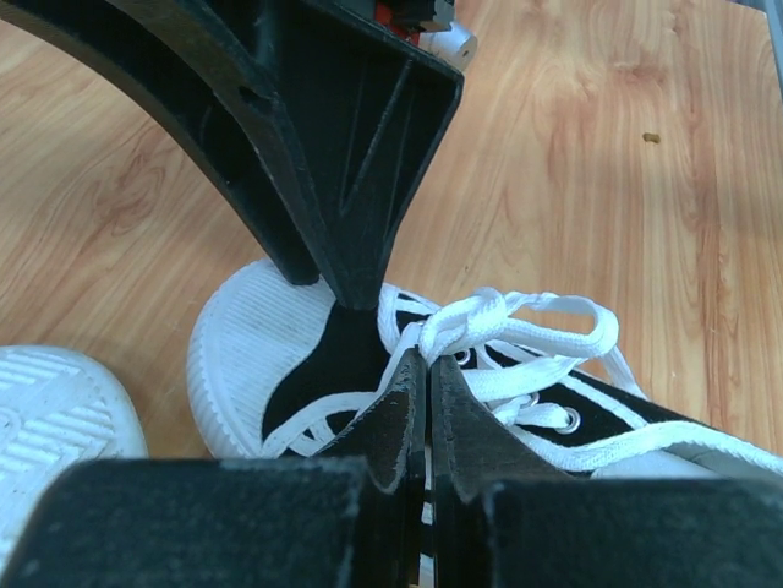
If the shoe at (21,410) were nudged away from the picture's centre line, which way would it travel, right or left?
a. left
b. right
a.
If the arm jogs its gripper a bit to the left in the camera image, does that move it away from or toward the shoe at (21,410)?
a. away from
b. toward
b.
